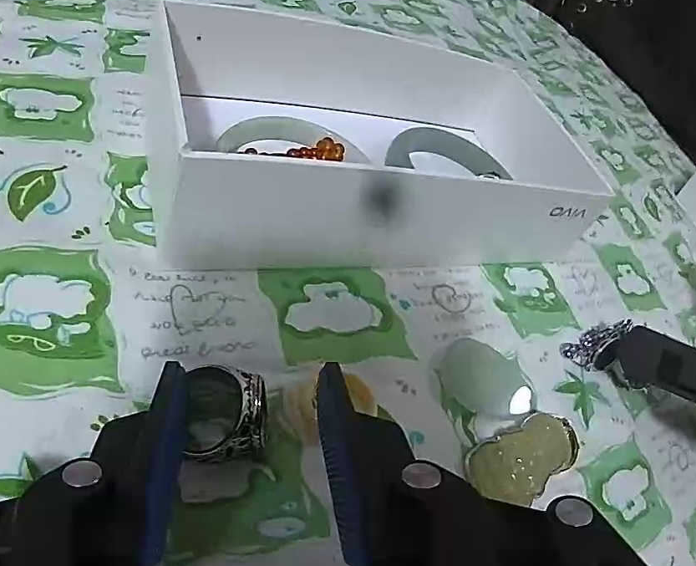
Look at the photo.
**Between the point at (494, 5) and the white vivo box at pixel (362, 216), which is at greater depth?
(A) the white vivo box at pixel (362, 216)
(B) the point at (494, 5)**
(B) the point at (494, 5)

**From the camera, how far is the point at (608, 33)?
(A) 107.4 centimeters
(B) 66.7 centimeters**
(B) 66.7 centimeters

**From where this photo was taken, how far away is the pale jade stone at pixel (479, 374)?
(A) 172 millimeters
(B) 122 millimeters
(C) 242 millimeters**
(A) 172 millimeters

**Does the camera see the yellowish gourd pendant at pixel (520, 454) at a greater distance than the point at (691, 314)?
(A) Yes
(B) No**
(B) No

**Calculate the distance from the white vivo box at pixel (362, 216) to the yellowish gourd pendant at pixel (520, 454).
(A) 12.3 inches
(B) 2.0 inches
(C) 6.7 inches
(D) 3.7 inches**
(D) 3.7 inches

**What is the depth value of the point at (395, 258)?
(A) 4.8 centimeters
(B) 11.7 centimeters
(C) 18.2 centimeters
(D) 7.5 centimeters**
(C) 18.2 centimeters

